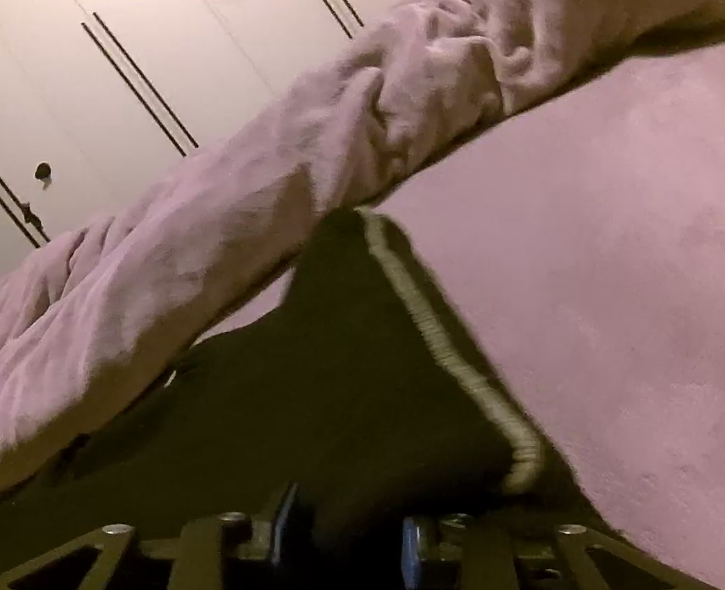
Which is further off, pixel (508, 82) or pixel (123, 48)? pixel (123, 48)
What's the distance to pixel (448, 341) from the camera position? 168 mm
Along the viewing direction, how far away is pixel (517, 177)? 334 mm
